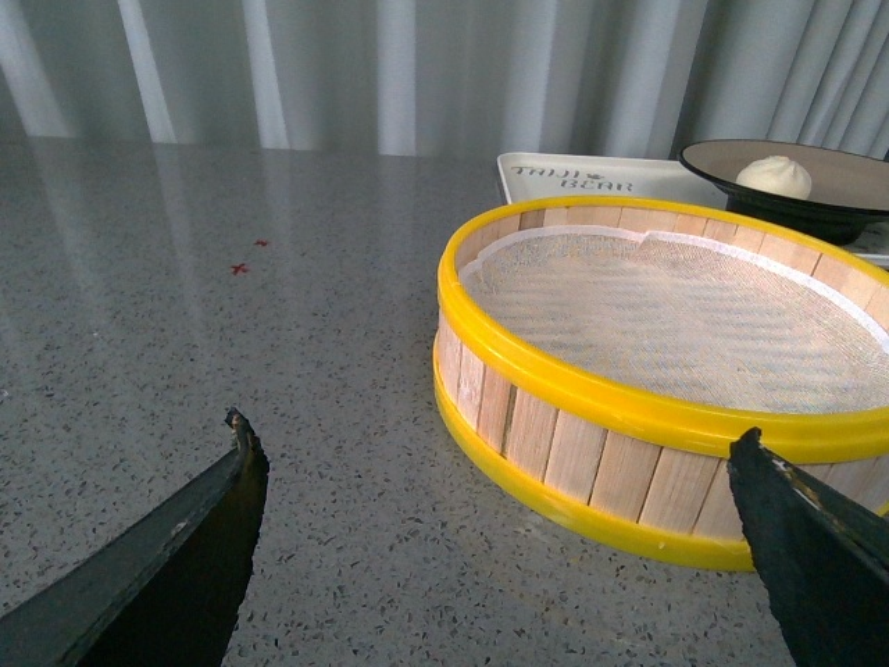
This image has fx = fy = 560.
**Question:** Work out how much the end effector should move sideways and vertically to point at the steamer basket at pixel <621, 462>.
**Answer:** right 5.2 centimeters, then down 6.0 centimeters

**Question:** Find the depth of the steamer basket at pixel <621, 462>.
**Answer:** 18.8 centimeters

